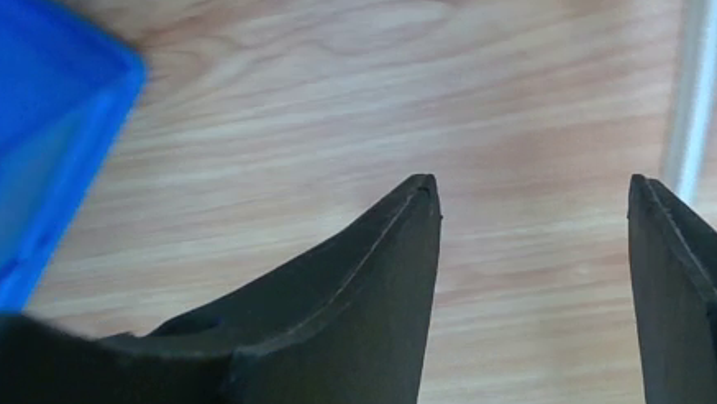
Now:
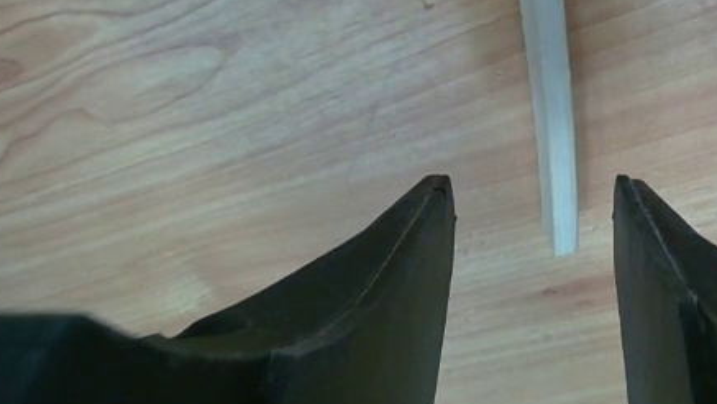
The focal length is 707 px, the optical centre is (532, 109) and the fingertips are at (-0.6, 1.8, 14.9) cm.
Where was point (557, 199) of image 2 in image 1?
[687, 163]
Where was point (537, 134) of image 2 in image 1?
[677, 108]
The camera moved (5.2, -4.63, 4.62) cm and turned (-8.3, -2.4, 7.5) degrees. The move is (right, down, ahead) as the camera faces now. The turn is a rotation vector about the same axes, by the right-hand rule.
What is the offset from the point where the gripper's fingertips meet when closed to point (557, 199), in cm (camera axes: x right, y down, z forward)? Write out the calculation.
Same point in image 1: (687, 163)
Lens distortion: small
Corrected for the turn = (687, 163) rotated by (8.3, 2.4, -7.5) degrees = (718, 38)
Disparity in x = 718 - 557 = 161 px
Pixels from centre = 718 - 532 = 186 px
Depth = (focal length * move right - pixels from centre * move ahead) / disparity = (707 * 5.2 - 186 * 4.62) / 161 = (3676.4 - 859.32) / 161 = 2817.08 / 161 = 17.5 cm
Right of the camera = (x - centre x) * depth / focal length = (557 - 532) * 17.5 / 707 = 0.6 cm
Down from the camera = (y - centre y) * depth / focal length = (199 - 109) * 17.5 / 707 = 2.2 cm
From the fingertips = (right, down, depth) - fingertips = (0.6, 2.2, 17.5) - (-0.6, 1.8, 14.9) = (1.2, 0.4, 2.6) cm
Between the fingers? no
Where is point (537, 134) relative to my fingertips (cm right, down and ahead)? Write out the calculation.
Same point in image 1: (677, 108)
Lens distortion: small
Corrected for the turn = (677, 108) rotated by (8.3, 2.4, -7.5) degrees = (702, -17)
Disparity in x = 702 - 537 = 165 px
Pixels from centre = 702 - 532 = 170 px
Depth = (focal length * move right - pixels from centre * move ahead) / disparity = (707 * 5.2 - 170 * 4.62) / 165 = (3676.4 - 785.4) / 165 = 2891 / 165 = 17.5 cm
Right of the camera = (x - centre x) * depth / focal length = (537 - 532) * 17.5 / 707 = 0.1 cm
Down from the camera = (y - centre y) * depth / focal length = (134 - 109) * 17.5 / 707 = 0.6 cm
From the fingertips = (right, down, depth) - fingertips = (0.1, 0.6, 17.5) - (-0.6, 1.8, 14.9) = (0.7, -1.2, 2.6) cm
Between the fingers? no
